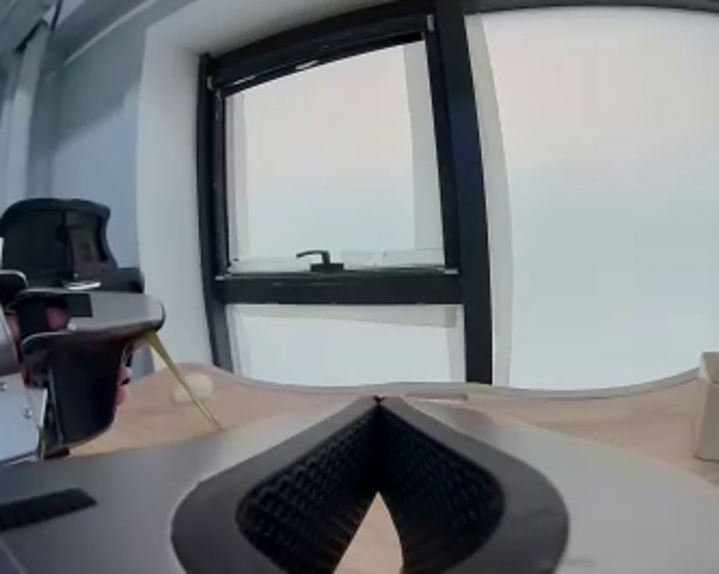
Query: How far is it from the point at (x=316, y=385) over to the point at (x=232, y=87), in centimeters?
Result: Approximately 105.8 cm.
Query: Depth to the point at (x=614, y=9), please. Report lengths in centimeters.
Result: Approximately 57.1 cm.
Query: how about the point at (x=232, y=87), is it farther than 50 cm from the camera
Yes or no?
Result: Yes.
Query: distance from camera to the point at (x=584, y=96), in centimeters?
Result: Approximately 67.5 cm.
Query: Which one is more in the foreground, the point at (x=290, y=156) or the point at (x=260, y=357)?
Result: The point at (x=290, y=156).
Query: depth of the point at (x=370, y=361)
Report lengths in centimeters.
Result: Approximately 101.9 cm.
Query: distance camera the point at (x=316, y=385)
Report lengths in centimeters.
Result: Approximately 110.2 cm.
